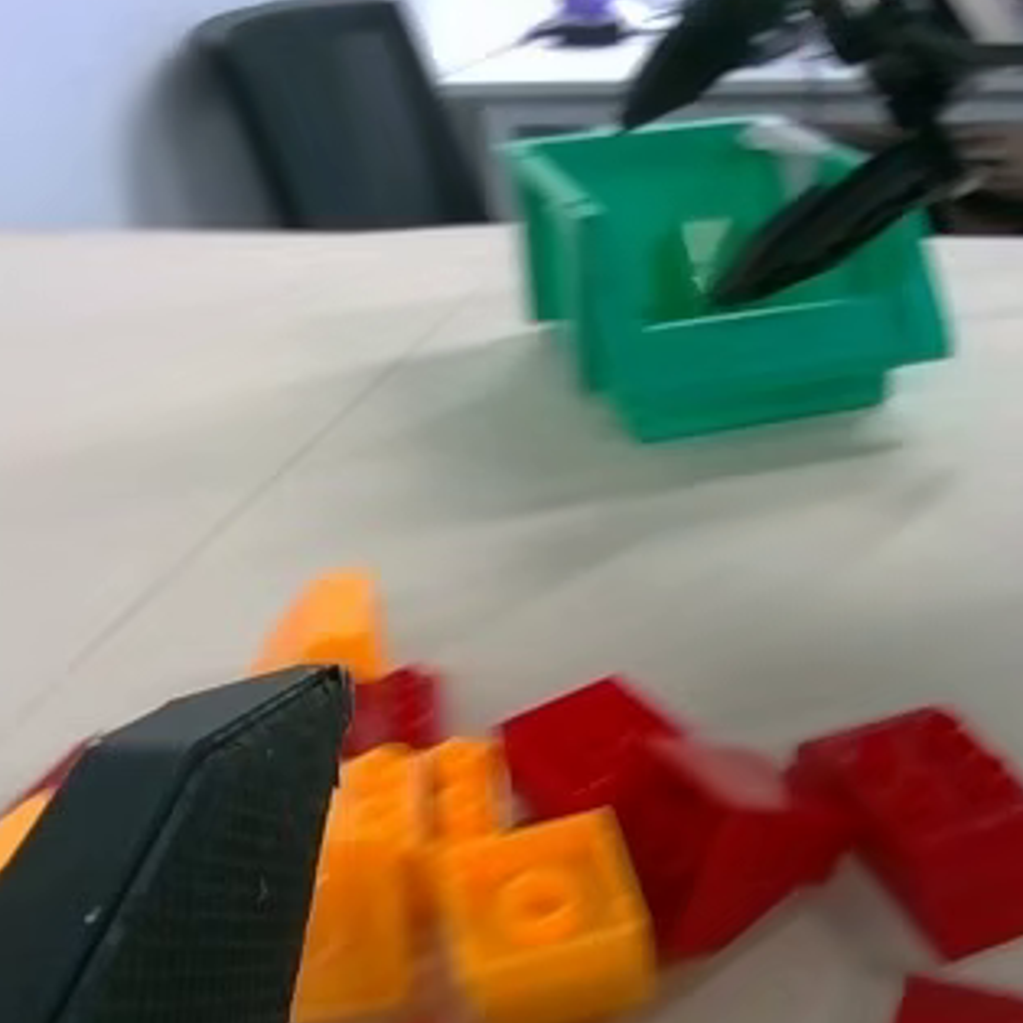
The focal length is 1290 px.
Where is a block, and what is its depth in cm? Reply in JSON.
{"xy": [949, 825], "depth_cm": 23.8}
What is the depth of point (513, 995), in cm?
21.5
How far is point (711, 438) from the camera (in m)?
0.467
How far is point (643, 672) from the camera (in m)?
0.335
